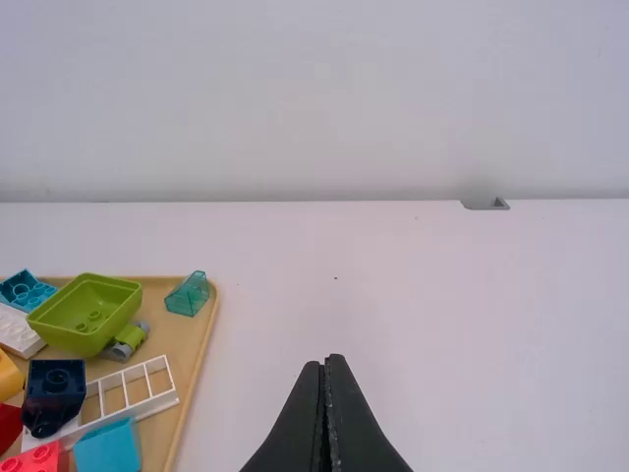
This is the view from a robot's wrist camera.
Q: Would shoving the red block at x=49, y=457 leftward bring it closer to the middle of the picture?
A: no
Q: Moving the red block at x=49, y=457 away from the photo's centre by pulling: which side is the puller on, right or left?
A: left
